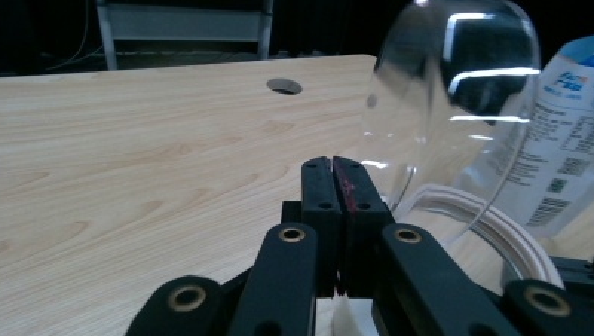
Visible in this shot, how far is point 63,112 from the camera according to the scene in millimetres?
311

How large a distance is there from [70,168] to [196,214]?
11.2cm

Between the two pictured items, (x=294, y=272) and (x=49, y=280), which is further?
(x=49, y=280)

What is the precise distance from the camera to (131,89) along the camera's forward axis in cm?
36.4

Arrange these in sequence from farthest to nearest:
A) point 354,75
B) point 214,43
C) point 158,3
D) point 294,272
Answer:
point 214,43 → point 158,3 → point 354,75 → point 294,272

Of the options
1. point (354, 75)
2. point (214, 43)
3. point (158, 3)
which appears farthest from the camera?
point (214, 43)

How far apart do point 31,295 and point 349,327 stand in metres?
0.178

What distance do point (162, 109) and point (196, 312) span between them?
33.4 centimetres

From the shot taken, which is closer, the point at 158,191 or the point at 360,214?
the point at 360,214

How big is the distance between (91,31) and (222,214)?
155.9 cm

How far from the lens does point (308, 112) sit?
400 millimetres

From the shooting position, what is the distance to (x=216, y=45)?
1630mm

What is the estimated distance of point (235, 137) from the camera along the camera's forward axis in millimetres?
332

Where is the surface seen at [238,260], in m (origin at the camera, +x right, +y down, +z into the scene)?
(-0.040, 0.064, 0.222)

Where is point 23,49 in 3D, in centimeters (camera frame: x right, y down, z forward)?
(-97.1, -41.9, 113.9)

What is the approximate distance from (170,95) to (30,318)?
10.12 inches

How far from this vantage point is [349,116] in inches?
16.17

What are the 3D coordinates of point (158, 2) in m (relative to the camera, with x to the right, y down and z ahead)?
(-0.614, -0.732, 1.417)

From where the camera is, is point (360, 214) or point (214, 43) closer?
point (360, 214)

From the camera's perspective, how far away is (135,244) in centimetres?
21.7

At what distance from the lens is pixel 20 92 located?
0.323 meters

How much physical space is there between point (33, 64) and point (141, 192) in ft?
4.309

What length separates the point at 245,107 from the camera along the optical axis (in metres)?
0.381
